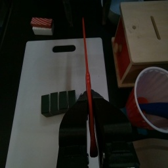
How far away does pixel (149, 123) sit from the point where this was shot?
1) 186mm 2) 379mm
1

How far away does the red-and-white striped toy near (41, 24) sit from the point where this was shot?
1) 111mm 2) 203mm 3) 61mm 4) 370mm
4

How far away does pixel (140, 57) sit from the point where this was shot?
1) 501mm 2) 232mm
2

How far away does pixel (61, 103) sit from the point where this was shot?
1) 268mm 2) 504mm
1

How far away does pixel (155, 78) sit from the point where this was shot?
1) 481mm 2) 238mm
2

